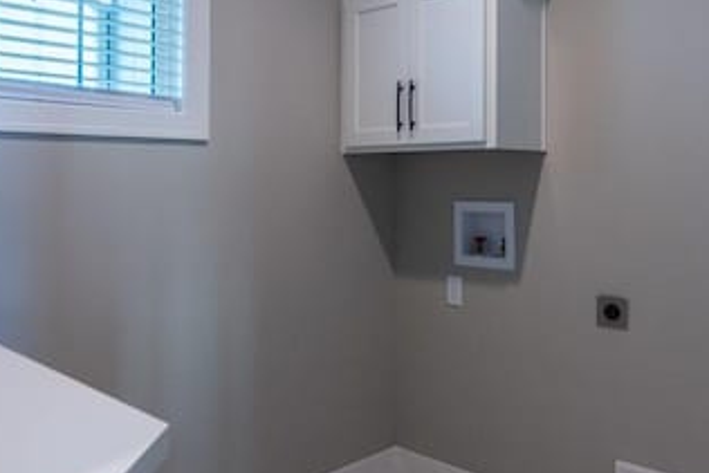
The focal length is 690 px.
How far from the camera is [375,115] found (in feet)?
9.19

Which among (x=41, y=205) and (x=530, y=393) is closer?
(x=41, y=205)

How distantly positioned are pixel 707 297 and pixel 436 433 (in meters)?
1.39

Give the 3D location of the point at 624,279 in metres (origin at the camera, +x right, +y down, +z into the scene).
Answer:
(0.97, 0.15, 2.39)

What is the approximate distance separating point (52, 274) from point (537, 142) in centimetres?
170

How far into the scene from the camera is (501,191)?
2753 millimetres

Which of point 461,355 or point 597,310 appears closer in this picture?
point 597,310

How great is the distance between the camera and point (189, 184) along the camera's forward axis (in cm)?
250

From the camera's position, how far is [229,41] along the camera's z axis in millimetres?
2555

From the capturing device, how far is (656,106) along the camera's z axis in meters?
2.25

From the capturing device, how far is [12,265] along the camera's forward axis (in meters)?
2.15

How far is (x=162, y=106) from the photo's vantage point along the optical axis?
7.91 feet

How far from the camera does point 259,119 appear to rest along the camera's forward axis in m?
2.67

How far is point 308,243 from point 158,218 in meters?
0.65

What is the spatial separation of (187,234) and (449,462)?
4.93ft

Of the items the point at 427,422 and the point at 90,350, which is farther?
the point at 427,422

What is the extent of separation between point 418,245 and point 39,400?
82.7 inches

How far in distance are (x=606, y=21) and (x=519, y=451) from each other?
5.59ft

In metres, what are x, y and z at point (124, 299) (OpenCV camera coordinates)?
(-0.74, 0.20, 2.38)

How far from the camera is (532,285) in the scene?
2.68 meters

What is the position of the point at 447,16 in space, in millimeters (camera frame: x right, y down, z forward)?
(349, -816, 2486)
